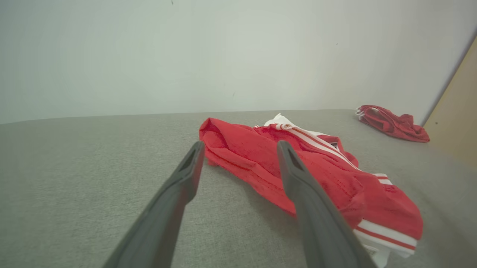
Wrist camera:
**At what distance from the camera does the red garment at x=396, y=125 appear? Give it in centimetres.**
Close to 42.0 centimetres.

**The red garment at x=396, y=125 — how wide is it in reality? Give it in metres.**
roughly 0.052 metres

